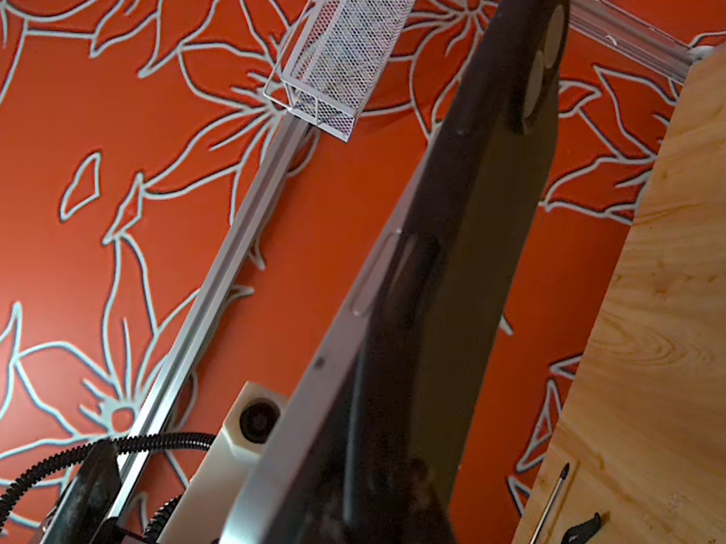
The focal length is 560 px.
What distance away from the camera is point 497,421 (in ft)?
2.398

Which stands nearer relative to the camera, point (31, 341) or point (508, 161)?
point (508, 161)

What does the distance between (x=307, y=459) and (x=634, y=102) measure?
0.775 metres

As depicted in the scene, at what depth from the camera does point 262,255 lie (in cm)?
71.1

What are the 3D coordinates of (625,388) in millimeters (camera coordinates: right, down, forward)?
(253, 100, 562)

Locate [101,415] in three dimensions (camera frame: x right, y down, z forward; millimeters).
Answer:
(-305, 150, 706)

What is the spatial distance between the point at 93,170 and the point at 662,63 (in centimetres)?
74.6

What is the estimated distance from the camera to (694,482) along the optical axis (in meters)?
0.435

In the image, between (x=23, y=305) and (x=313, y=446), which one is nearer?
(x=313, y=446)

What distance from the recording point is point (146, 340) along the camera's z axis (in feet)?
2.314

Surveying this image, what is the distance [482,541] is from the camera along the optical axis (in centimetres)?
73.4

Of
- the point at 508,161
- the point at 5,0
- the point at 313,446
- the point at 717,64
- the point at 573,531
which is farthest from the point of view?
the point at 5,0

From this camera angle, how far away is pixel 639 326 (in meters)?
0.579

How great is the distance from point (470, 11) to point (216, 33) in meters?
0.338

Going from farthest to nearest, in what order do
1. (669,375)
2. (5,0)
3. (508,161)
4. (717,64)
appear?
(5,0)
(717,64)
(669,375)
(508,161)

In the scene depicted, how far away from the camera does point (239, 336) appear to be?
2.339 ft

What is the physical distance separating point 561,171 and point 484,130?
66.4 cm

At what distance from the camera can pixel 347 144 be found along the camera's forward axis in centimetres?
71.1

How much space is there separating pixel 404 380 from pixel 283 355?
0.636 metres

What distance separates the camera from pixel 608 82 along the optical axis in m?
0.724

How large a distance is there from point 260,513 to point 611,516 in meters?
0.506

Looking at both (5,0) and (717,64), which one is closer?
(717,64)

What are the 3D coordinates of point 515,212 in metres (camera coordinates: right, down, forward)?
(0.036, -0.014, 0.133)
